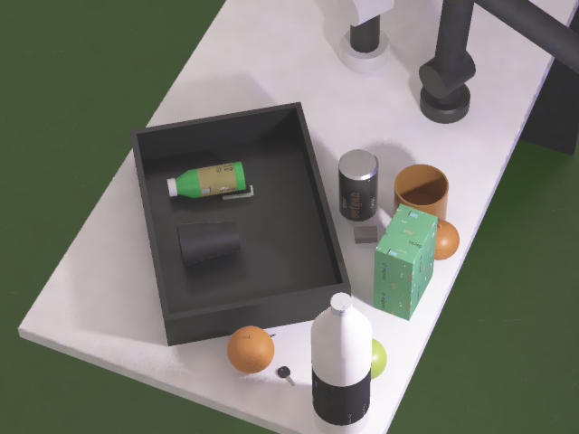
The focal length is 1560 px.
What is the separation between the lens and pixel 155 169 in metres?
2.713

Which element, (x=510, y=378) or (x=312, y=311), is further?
(x=510, y=378)

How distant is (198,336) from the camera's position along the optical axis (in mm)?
2491

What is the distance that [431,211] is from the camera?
8.413ft

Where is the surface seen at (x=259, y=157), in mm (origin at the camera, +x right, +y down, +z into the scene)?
(-53, -104, 2723)

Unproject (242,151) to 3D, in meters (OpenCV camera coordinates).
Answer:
(-0.083, -0.115, 2.732)

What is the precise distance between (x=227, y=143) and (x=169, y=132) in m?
0.112

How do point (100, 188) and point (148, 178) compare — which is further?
point (100, 188)

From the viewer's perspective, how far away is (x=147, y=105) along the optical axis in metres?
3.740

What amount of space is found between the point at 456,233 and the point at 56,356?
111.9 cm

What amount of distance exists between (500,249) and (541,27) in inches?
39.62

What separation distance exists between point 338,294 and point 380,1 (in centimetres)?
74.2

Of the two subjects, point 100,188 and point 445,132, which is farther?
point 100,188

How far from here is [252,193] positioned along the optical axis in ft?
8.750

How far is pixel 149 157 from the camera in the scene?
272.5cm

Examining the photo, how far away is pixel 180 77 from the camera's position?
9.336ft

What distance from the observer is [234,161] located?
2719mm
